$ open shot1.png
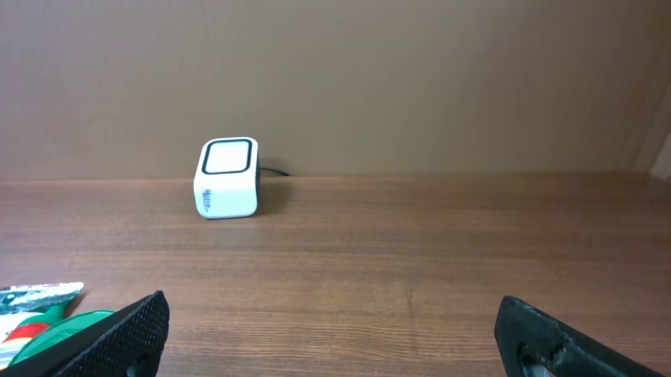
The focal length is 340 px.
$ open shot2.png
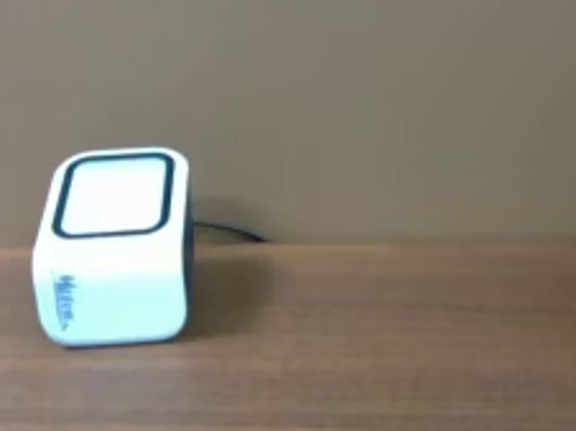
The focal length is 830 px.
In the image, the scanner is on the left.
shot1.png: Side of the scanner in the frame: left.
